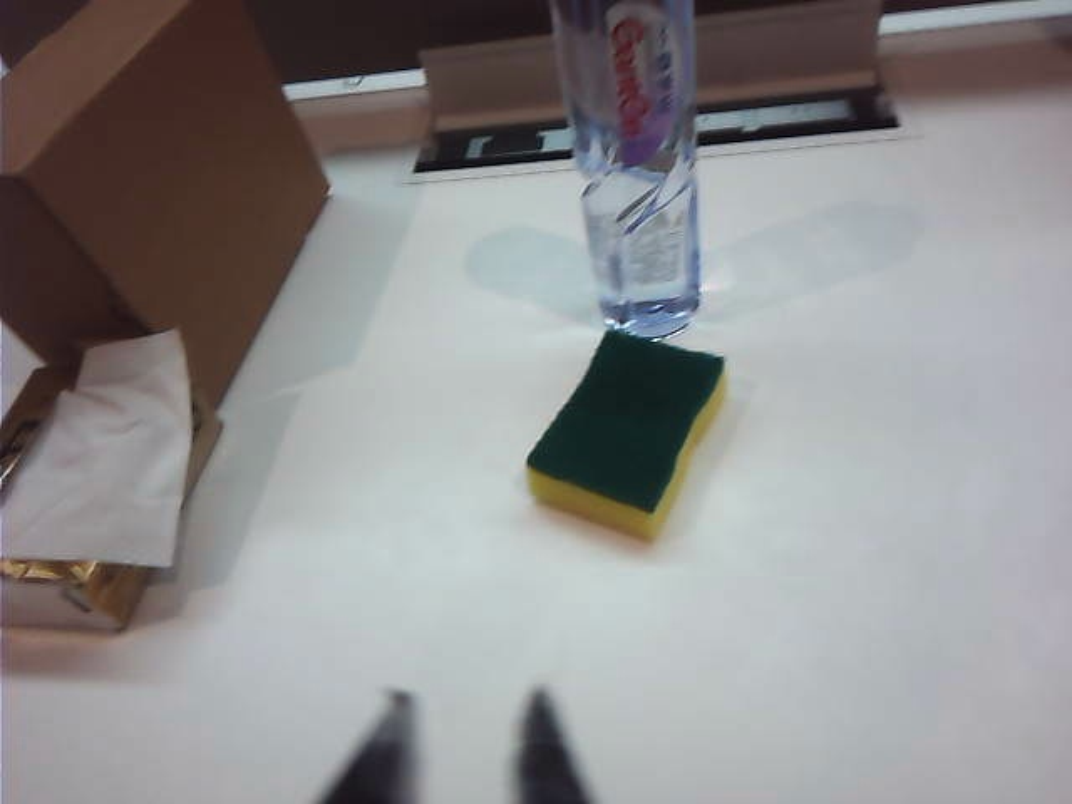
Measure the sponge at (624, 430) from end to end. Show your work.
Actual span ~ 10.6 cm
Edge pixels: (583, 517), (666, 343)
Span in pixels = sqrt((666 - 583)**2 + (517 - 343)**2) = 193 px
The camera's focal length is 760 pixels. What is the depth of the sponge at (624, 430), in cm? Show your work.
Distance = focal length * actual span / span in pixels = 760 * 10.6 / 193 = 41.7 cm
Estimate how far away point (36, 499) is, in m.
0.369
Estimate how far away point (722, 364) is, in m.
0.400
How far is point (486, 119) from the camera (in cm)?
65.8
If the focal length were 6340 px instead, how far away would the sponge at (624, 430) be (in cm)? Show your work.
Distance = focal length * actual span / span in pixels = 6340 * 10.6 / 193 = 348.2 cm
